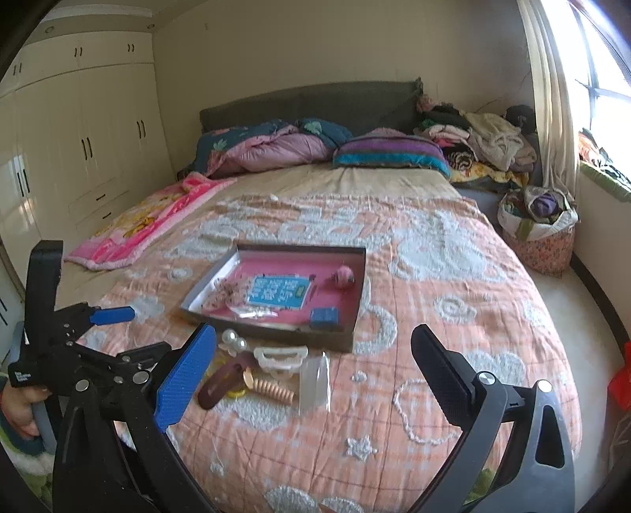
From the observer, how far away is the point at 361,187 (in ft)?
3.041

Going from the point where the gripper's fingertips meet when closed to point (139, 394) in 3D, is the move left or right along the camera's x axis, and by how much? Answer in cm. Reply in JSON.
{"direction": "left", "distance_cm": 5.9}

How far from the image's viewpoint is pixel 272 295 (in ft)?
1.422

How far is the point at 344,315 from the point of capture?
14.63 inches

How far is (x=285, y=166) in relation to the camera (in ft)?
4.597

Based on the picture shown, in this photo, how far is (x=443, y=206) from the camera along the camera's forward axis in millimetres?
682

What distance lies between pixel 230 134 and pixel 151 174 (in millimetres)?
1668

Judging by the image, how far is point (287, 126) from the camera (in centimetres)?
138.0

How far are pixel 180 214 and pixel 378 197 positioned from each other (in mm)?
798

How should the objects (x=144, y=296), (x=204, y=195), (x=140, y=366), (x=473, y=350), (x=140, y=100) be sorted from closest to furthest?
(x=140, y=366)
(x=473, y=350)
(x=144, y=296)
(x=204, y=195)
(x=140, y=100)

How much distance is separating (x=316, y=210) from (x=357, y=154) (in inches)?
24.70

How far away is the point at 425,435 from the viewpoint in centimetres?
20.0

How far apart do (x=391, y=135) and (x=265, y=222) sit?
96.8 centimetres

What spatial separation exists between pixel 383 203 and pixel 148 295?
727mm

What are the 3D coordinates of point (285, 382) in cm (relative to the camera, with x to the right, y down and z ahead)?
(-3.7, 16.4, 29.1)

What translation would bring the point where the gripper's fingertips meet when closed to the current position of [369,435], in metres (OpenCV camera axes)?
(0.062, 0.163, 0.086)

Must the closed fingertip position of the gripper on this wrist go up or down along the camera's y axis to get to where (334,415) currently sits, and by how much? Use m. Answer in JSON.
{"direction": "down", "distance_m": 0.149}

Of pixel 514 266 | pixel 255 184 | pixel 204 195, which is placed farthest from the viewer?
pixel 255 184

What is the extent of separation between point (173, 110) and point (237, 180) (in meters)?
1.937

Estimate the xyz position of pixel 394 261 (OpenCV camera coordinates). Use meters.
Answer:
(0.166, 0.005, 0.480)

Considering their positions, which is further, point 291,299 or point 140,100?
point 140,100

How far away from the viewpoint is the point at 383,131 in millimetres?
1384

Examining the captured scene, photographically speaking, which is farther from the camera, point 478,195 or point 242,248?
point 478,195

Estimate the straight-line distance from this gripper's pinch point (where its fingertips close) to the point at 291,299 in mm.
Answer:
295

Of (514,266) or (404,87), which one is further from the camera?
(404,87)

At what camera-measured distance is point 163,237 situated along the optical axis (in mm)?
760

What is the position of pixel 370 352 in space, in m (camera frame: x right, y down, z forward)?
(0.078, 0.128, 0.310)
